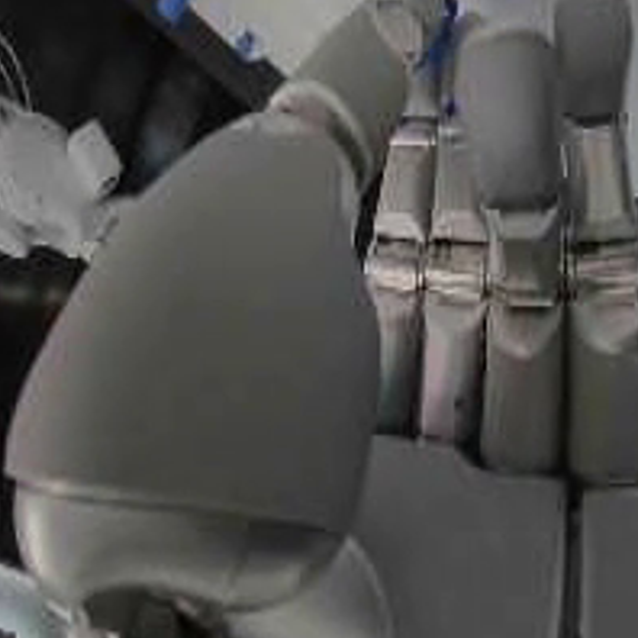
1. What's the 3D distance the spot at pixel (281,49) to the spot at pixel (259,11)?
roughly 0.036 meters
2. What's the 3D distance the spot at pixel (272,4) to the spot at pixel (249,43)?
roughly 0.051 meters
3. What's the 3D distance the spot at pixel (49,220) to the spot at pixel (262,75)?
roughly 0.247 meters
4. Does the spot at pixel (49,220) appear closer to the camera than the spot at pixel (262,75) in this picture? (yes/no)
Yes.
